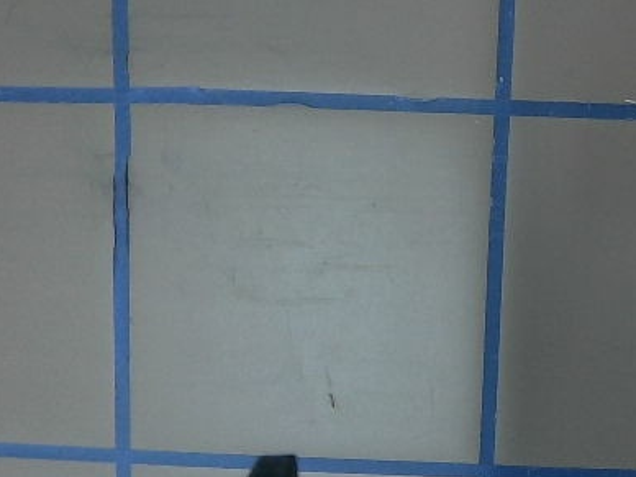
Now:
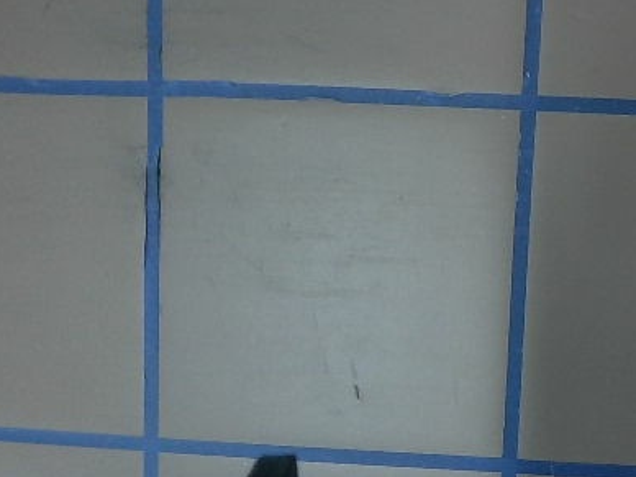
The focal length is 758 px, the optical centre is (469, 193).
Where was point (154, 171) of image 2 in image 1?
[122, 179]
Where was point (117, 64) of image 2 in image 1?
[82, 71]
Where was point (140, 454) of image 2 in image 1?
[112, 466]
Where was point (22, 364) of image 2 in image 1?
out of view
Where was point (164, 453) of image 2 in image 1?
[137, 464]
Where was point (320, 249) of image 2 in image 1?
[293, 257]
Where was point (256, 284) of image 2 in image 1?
[228, 293]
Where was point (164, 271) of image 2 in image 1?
[134, 281]
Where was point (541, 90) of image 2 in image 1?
[515, 95]
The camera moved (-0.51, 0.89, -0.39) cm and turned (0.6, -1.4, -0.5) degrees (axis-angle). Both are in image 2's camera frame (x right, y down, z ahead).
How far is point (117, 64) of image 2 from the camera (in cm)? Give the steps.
Match in image 1: (82, 71)
Lens distortion: small
With the camera's turn undone = (82, 71) rotated by (-0.6, 1.4, 0.5) degrees = (107, 77)
Shift in y = 77 - 64 = 13 px
Pixels from centre = 77 - 193 = -116 px
Depth = (focal length × move down - pixels from centre × move ahead) / shift = (758 × 0.89 - (-116) × (-0.39)) / 13 = (674.62 - 45.24) / 13 = 629.38 / 13 = 48.4 cm
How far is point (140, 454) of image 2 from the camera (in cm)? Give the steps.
Match in image 1: (112, 466)
Lens distortion: small
With the camera's turn undone = (112, 466) rotated by (-0.6, 1.4, 0.5) degrees = (131, 469)
Shift in y = 469 - 454 = 15 px
Pixels from centre = 469 - 193 = 276 px
Depth = (focal length × move down - pixels from centre × move ahead) / shift = (758 × 0.89 - 276 × (-0.39)) / 15 = (674.62 - (-107.64)) / 15 = 782.26 / 15 = 52.2 cm
